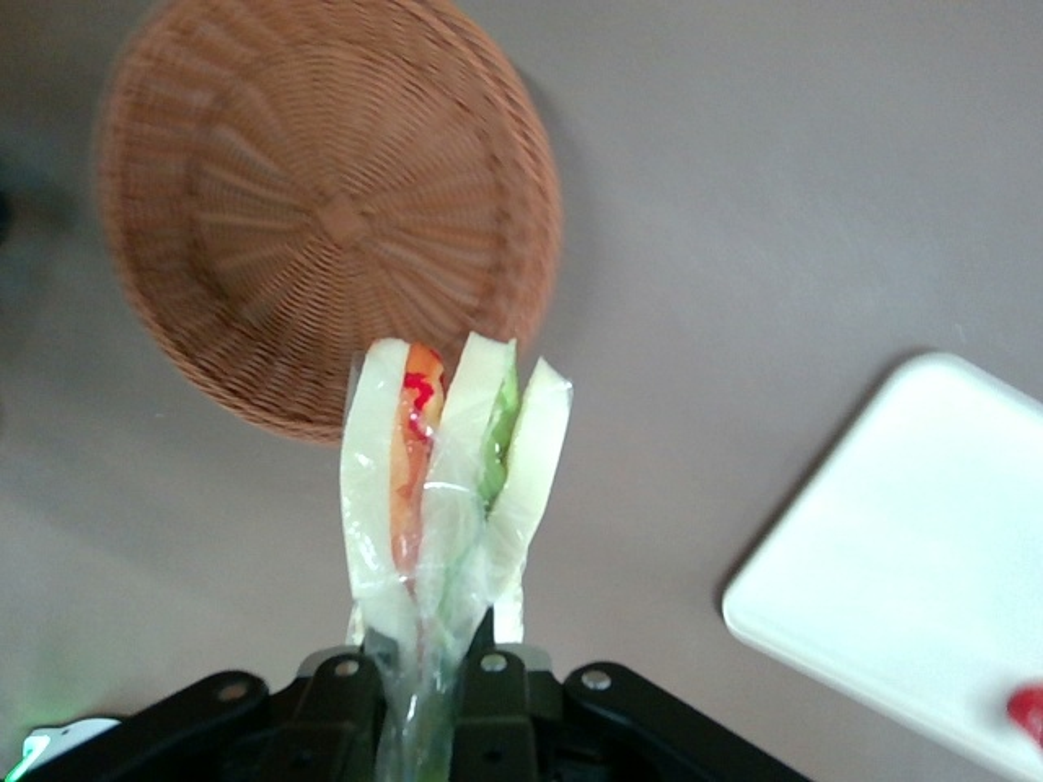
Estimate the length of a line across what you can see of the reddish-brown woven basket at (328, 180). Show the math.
True size ≈ 28.9 cm
Edge pixels: (105, 220), (559, 220)
Size in the image = 559 − 105 = 454 px
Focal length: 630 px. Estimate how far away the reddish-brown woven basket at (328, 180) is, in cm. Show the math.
Distance = focal length × true size / size in the image = 630 × 28.9 / 454 = 40.1 cm
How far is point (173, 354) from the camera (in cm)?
42.5
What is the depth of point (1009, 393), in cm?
44.0
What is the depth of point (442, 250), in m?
0.43
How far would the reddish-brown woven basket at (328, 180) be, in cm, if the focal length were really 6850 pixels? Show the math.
Distance = focal length × true size / size in the image = 6850 × 28.9 / 454 = 436.0 cm
